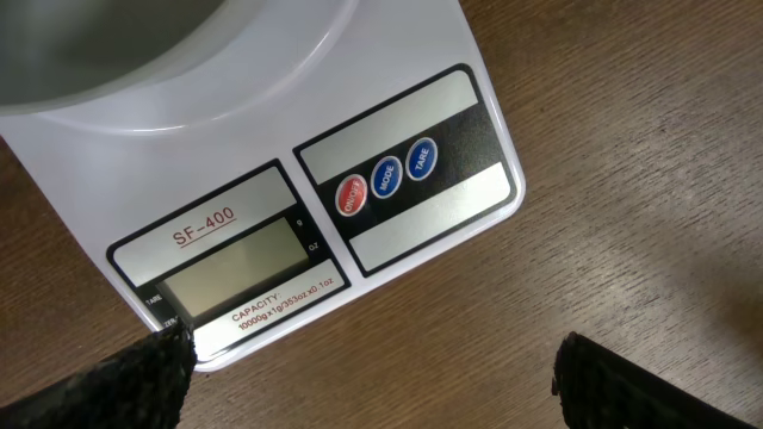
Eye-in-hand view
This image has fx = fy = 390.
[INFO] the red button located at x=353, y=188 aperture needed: 0.011 meters.
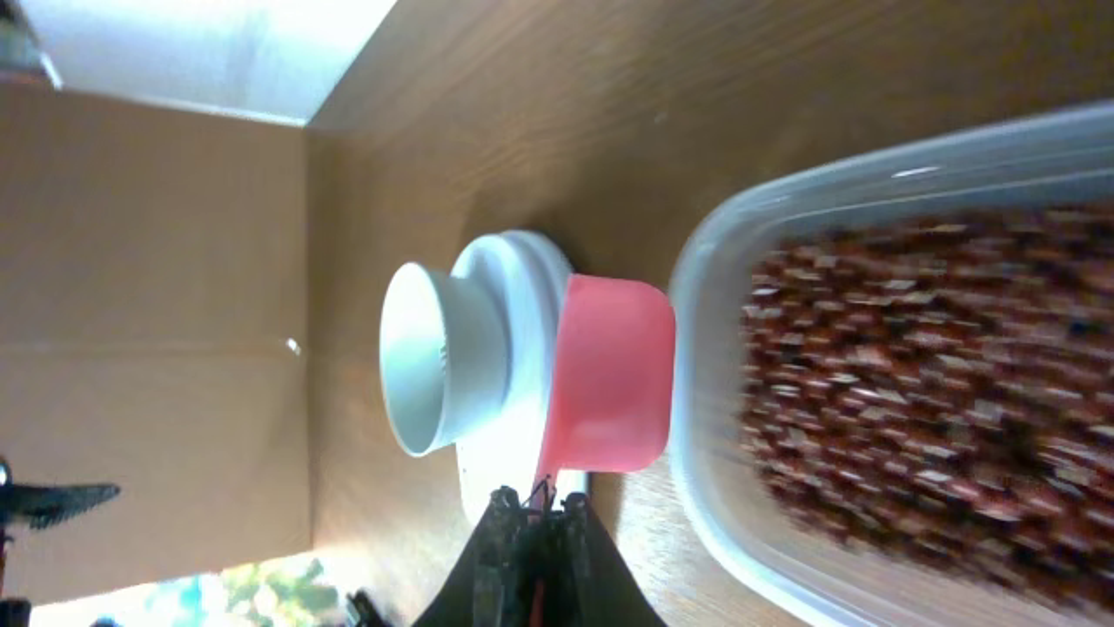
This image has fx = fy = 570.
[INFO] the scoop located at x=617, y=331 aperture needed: 0.025 meters.
